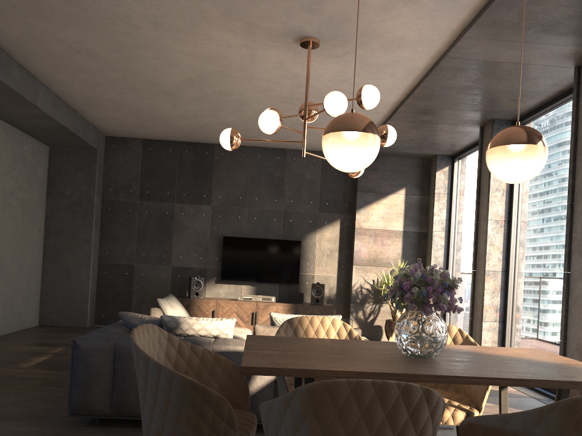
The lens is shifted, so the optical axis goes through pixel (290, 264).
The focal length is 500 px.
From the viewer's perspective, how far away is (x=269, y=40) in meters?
4.33

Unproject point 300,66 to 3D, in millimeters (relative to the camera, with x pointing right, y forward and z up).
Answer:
(96, 4856, 1911)

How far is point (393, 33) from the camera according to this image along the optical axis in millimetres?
4072

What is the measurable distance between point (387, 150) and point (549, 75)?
3265 millimetres

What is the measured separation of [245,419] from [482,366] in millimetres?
972

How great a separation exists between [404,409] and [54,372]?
4.28 metres

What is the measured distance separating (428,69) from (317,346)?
3.58 meters

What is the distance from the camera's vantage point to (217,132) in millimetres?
7471

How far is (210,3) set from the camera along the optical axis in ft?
12.3

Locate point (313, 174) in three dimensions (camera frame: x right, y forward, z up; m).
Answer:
(0.37, 8.27, 1.47)

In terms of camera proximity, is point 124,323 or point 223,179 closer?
point 124,323

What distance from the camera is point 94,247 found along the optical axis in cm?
785

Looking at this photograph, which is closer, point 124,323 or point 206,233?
point 124,323

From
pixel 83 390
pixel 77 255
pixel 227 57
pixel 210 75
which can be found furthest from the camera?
pixel 77 255

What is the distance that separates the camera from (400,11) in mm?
3730

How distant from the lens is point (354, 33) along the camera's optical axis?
162 inches

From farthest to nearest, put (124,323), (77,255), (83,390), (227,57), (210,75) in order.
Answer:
(77,255), (210,75), (227,57), (124,323), (83,390)

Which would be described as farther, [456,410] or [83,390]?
[83,390]

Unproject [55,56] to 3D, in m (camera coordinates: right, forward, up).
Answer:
(-2.32, 4.95, 2.05)

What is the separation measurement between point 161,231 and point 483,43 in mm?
5597

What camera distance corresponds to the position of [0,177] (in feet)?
20.9

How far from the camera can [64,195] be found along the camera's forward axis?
7731mm

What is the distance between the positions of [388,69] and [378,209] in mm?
3502
